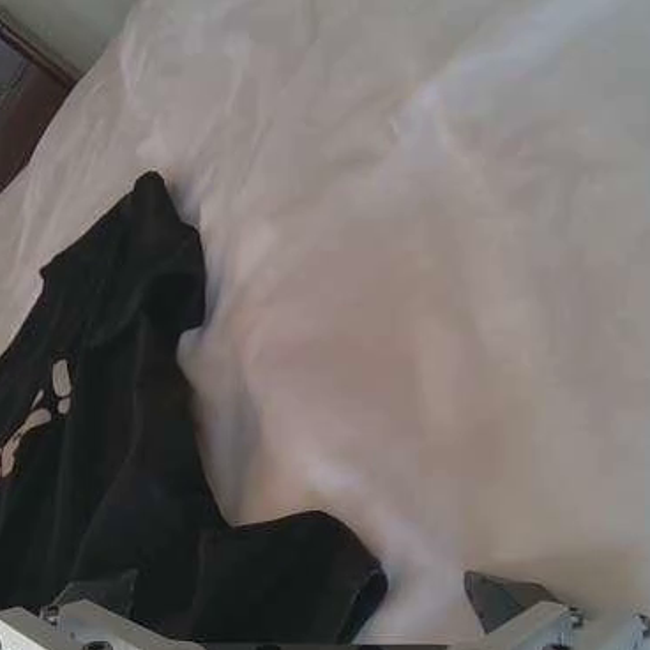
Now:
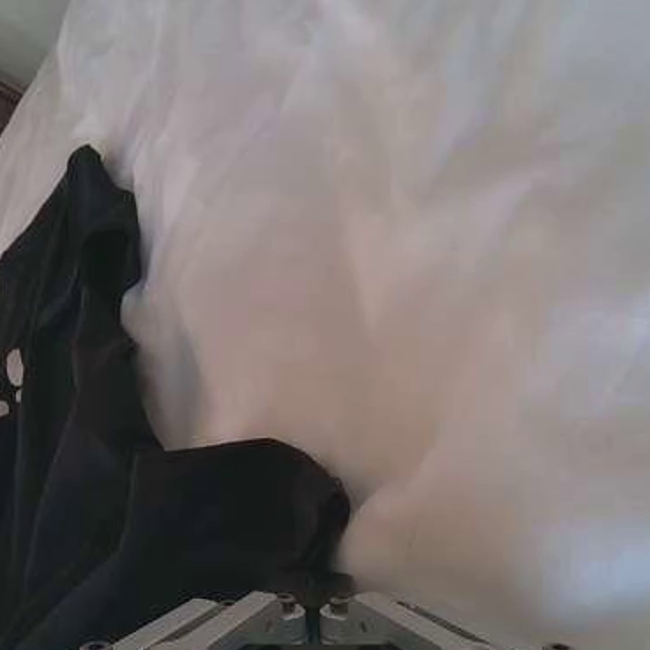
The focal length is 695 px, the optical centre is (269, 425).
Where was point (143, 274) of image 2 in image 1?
[206, 320]
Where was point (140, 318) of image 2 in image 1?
[199, 362]
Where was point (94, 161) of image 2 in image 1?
[160, 190]
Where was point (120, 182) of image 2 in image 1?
[185, 216]
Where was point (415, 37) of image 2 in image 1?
[506, 177]
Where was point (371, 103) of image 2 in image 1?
[457, 226]
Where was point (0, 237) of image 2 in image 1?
[47, 233]
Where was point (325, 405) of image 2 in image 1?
[386, 502]
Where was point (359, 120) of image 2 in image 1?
[443, 240]
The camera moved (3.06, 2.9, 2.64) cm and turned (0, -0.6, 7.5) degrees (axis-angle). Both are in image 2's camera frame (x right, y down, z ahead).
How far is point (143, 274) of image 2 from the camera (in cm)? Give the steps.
In image 1: (206, 320)
Lens distortion: small
Without the rotation = (206, 320) rotated by (0, 0.6, -7.5) degrees = (200, 329)
Parallax in x = 200 − 143 = 57 px
Pixels from centre = 200 − 269 = -69 px
Depth = (focal length × move right − pixels from centre × move ahead) / parallax = (695 × 3.06 − (-69) × 2.64) / 57 = (2126.7 − (-182.16)) / 57 = 2308.86 / 57 = 40.5 cm
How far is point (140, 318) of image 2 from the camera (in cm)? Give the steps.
In image 1: (199, 362)
Lens distortion: small
Without the rotation = (199, 362) rotated by (0, 0.6, -7.5) degrees = (199, 371)
Parallax in x = 199 − 140 = 59 px
Pixels from centre = 199 − 269 = -70 px
Depth = (focal length × move right − pixels from centre × move ahead) / parallax = (695 × 3.06 − (-70) × 2.64) / 59 = (2126.7 − (-184.8)) / 59 = 2311.5 / 59 = 39.2 cm
